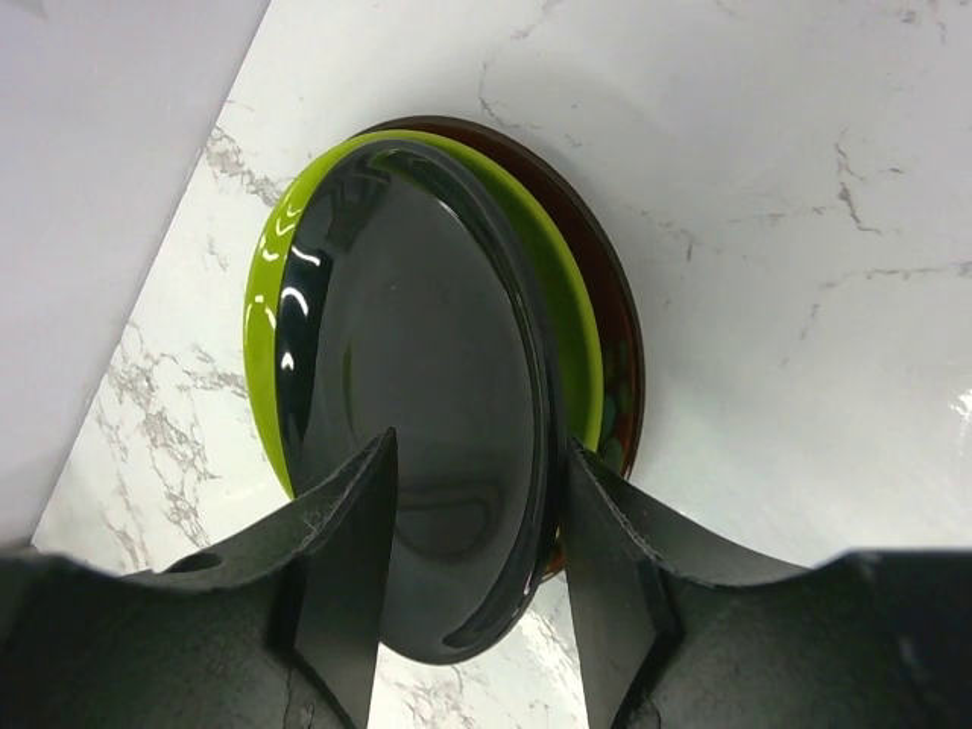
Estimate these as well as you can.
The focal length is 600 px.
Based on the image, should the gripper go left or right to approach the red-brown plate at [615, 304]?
Right.
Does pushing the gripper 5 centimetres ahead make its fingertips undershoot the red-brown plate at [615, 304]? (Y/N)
N.
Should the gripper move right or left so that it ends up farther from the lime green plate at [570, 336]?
Left.
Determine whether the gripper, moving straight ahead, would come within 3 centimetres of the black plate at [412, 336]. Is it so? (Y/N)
Y.
